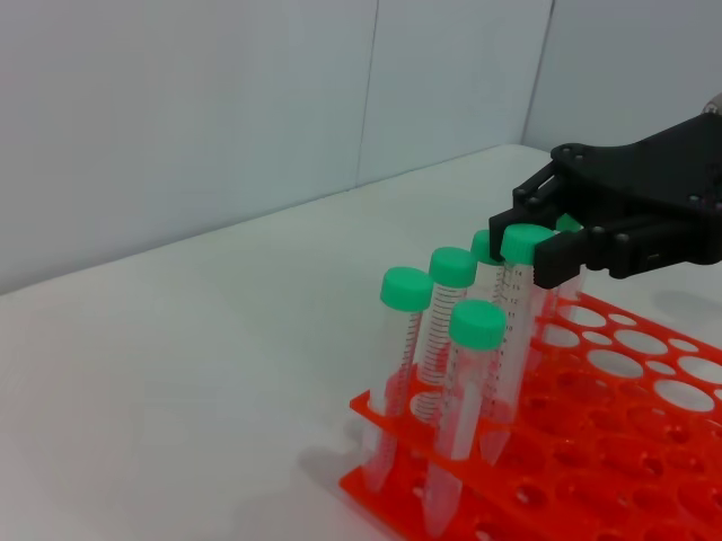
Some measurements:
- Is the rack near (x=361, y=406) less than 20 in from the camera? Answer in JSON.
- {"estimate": true}
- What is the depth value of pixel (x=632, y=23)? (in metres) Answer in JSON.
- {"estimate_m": 0.872}
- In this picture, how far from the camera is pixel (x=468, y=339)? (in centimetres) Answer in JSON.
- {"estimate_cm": 25.3}
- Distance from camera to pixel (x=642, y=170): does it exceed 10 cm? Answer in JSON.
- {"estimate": true}
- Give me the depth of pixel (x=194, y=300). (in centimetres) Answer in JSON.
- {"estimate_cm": 47.7}
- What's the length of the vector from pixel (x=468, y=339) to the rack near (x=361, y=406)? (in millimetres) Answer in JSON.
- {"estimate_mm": 68}
